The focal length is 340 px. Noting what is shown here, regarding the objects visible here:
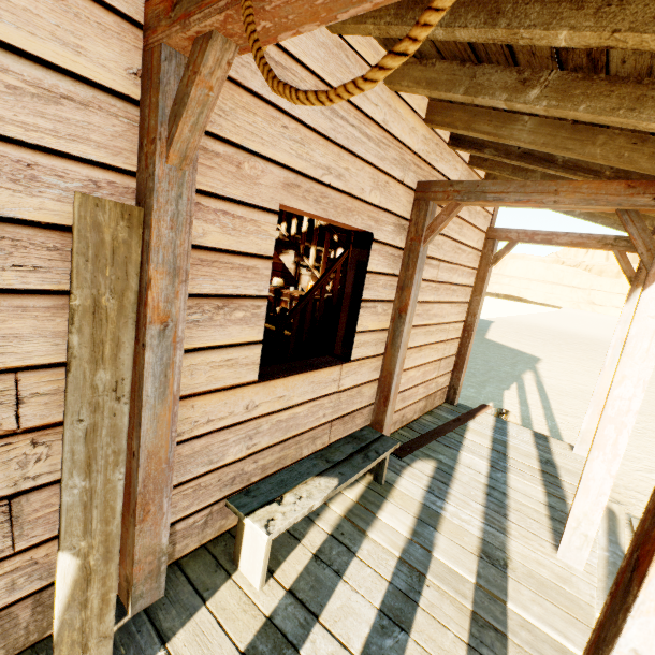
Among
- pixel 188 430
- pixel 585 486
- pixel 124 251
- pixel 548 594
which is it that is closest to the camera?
pixel 124 251

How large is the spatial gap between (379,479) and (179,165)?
2953 millimetres

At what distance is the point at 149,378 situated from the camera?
1.54m

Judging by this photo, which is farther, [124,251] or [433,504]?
[433,504]

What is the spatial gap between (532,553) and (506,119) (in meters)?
3.36

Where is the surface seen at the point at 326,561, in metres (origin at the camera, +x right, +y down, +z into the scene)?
(0.00, 1.57, 2.29)

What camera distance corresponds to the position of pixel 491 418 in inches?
208

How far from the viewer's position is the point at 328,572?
86.9 inches

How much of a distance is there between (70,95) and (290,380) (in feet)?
6.23

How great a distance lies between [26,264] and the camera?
1252 millimetres

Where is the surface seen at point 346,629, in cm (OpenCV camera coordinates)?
(10, 167, 188)

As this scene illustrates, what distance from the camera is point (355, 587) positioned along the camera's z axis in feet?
7.00

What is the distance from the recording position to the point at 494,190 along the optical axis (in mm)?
2818

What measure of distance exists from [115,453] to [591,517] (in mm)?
3148

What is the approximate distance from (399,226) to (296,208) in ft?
4.40

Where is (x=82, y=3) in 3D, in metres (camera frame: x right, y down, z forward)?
(-0.85, -1.12, 1.20)

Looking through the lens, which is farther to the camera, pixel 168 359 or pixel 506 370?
pixel 506 370

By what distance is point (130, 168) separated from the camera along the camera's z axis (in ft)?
4.69

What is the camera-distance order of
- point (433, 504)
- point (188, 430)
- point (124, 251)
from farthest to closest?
point (433, 504)
point (188, 430)
point (124, 251)

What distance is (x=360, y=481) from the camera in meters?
3.20

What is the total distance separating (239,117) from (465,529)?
3.31 metres

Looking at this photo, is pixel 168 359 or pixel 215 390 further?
pixel 215 390

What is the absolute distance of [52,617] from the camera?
1626mm
